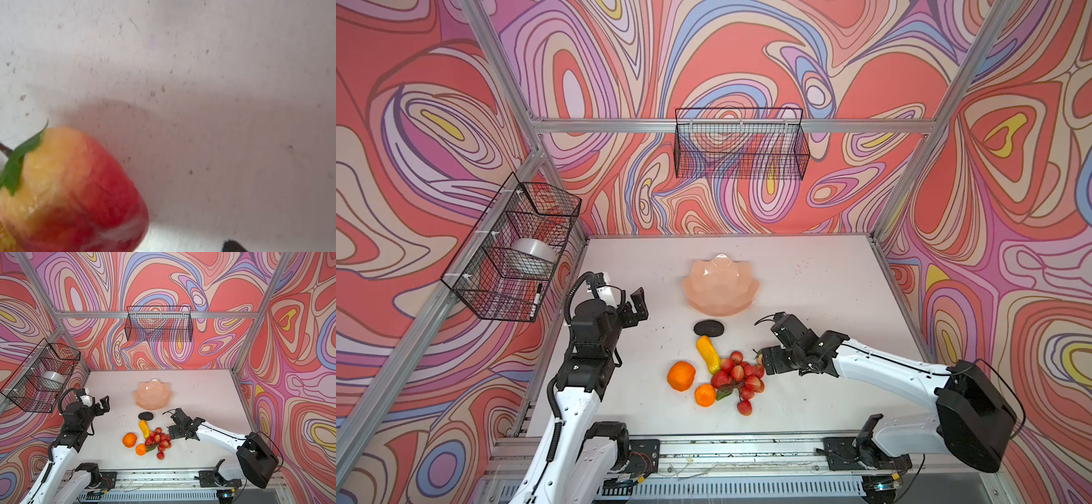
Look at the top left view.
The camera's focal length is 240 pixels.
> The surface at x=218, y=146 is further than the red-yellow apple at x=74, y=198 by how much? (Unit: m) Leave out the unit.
0.049
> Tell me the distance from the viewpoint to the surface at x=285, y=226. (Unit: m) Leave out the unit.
0.146
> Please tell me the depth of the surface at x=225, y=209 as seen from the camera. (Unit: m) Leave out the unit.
0.142
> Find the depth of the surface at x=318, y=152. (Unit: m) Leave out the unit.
0.145
